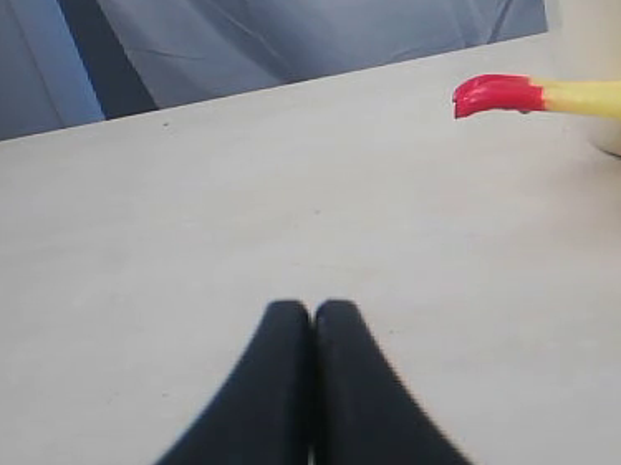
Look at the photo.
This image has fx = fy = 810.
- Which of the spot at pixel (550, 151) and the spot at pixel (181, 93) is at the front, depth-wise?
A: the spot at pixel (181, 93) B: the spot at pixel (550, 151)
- B
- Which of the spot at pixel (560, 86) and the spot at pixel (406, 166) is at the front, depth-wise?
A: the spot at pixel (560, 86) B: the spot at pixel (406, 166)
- A
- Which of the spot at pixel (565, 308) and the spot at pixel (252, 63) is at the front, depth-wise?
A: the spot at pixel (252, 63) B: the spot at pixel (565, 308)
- B
